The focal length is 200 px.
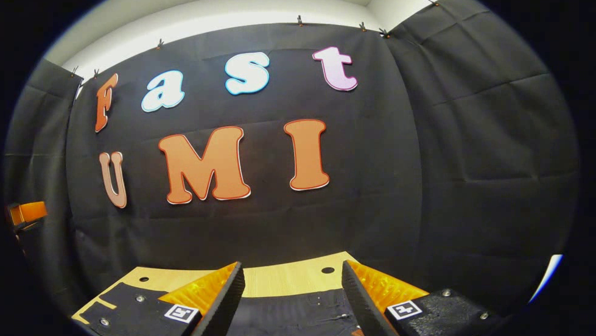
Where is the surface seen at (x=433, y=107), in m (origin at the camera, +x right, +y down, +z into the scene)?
(0.597, -0.307, 0.664)

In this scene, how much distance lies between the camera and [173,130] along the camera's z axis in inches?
24.26

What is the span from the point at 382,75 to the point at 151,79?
1018 mm

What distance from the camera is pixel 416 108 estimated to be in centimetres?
76.1

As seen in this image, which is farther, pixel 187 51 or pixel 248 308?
pixel 187 51

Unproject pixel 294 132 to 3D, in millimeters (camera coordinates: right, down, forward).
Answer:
(-13, -153, 718)

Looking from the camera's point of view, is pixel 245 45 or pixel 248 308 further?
pixel 245 45

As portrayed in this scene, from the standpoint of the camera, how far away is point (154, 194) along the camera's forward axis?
62.7 cm

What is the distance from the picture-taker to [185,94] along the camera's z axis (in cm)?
60.8

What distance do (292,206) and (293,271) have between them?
31.2 cm

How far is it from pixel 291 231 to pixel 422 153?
725mm

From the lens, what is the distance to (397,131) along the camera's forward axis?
0.800m

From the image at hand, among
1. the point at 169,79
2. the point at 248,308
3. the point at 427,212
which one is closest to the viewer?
the point at 248,308

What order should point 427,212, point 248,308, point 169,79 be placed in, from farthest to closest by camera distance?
point 427,212
point 169,79
point 248,308

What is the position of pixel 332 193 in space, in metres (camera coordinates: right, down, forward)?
(0.144, 0.119, 0.789)

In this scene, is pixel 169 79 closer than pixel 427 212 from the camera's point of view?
Yes

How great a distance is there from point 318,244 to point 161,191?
71.9 cm

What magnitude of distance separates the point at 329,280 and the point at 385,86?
0.951 m

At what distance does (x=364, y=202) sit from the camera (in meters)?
0.830

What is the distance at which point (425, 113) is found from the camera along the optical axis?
0.722 metres

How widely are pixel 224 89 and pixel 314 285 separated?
0.876 m

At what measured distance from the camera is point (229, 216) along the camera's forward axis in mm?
705

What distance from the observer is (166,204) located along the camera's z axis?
2.108ft
